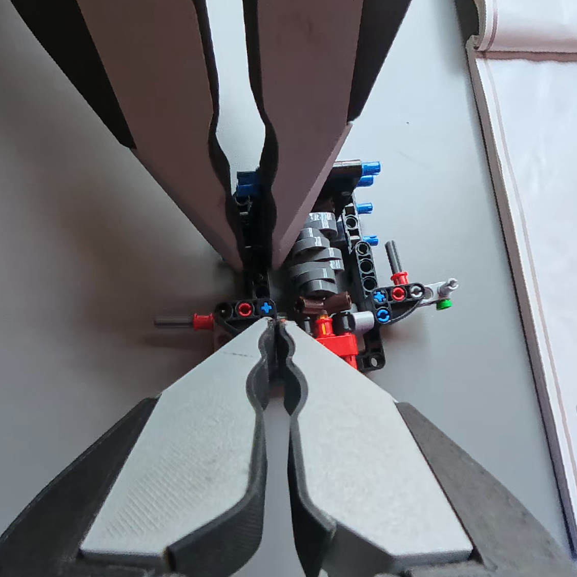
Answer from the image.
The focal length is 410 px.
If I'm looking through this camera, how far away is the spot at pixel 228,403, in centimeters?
9.2cm.
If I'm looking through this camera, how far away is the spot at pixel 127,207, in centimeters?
18.9cm.
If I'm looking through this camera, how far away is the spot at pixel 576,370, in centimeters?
20.7cm.
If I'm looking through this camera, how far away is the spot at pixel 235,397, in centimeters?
9.3cm.
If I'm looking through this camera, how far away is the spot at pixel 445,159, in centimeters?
23.3cm.
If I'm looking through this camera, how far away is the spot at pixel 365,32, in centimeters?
11.2cm.
